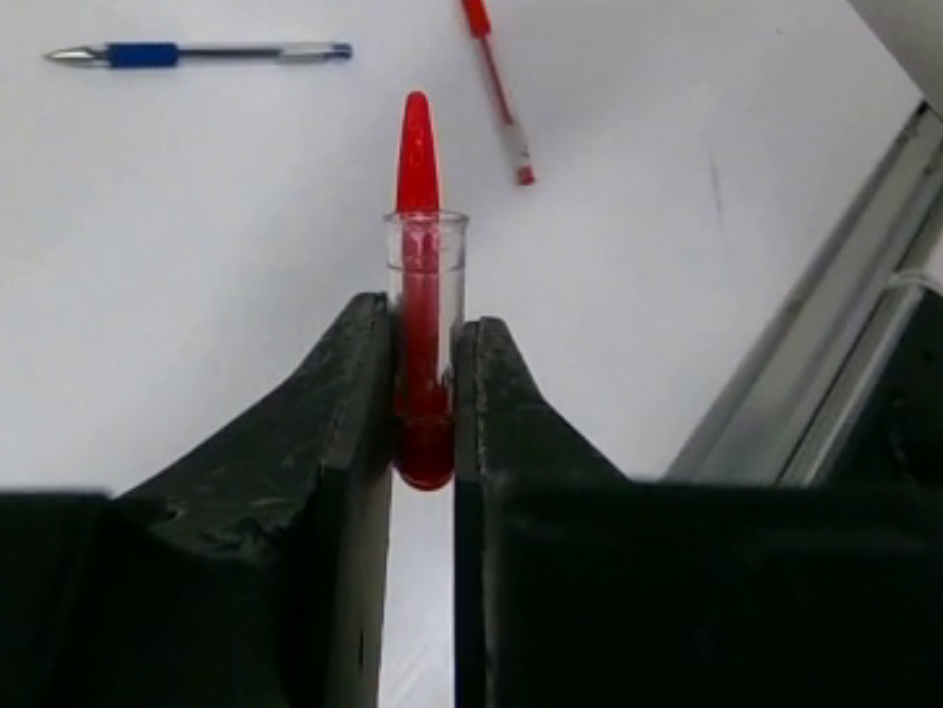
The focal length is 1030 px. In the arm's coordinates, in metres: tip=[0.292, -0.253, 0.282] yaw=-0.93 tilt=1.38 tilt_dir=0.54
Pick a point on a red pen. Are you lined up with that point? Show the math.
Red pen: pixel (427, 233)
Spot straight below the gripper: (95, 562)
Error right in the image ≈ -0.011 m, after correcting for the viewing angle (in raw pixels, the point is right of the landing spot)
Error up in the image ≈ 0.004 m
Image right, in the arm's axes = (cos(yaw), sin(yaw)) = (cos(-0.93), sin(-0.93)) = (0.598, -0.802)
Image up, in the arm's axes = (-sin(yaw), cos(yaw)) = (0.802, 0.598)
Move = error right × image right + error up × image up = -0.011 × (0.598, -0.802) + 0.004 × (0.802, 0.598) = (-0.003, 0.011) m
Goal = tip + move = (0.292, -0.253) + (-0.003, 0.011) = (0.289, -0.242) m
Distance to move = √((-0.003)² + 0.011²) = 0.011 m
Lined up (within 0.02 m)? 0.011 < 0.02, so yes
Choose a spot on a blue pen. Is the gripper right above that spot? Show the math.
Blue pen: pixel (124, 56)
Spot straight below the gripper: (95, 562)
Error right in the image ≈ -0.025 m, after correcting for the viewing angle (in raw pixels, the point is right of the landing spot)
Error up in the image ≈ 0.201 m
Image right, in the arm's axes = (cos(yaw), sin(yaw)) = (cos(-0.93), sin(-0.93)) = (0.598, -0.802)
Image up, in the arm's axes = (-sin(yaw), cos(yaw)) = (0.802, 0.598)
Move = error right × image right + error up × image up = -0.025 × (0.598, -0.802) + 0.201 × (0.802, 0.598) = (0.146, 0.140) m
Goal = tip + move = (0.292, -0.253) + (0.146, 0.140) = (0.438, -0.113) m
Distance to move = √(0.146² + 0.140²) = 0.202 m
Lined up (within 0.02 m)? 0.202 ≥ 0.02, so no
